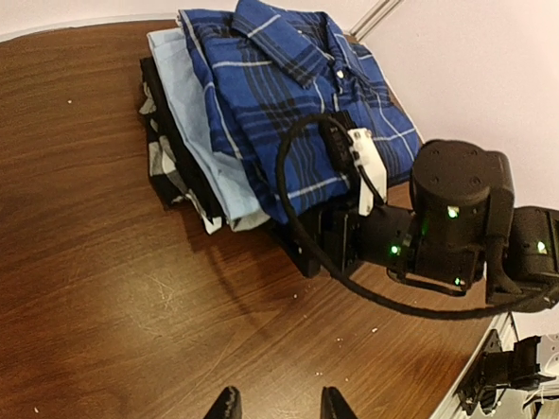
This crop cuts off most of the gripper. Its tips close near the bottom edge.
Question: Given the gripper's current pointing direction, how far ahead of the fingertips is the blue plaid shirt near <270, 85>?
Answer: about 211 mm

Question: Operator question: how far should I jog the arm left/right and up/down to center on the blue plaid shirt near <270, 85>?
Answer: 9 mm left, then 100 mm up

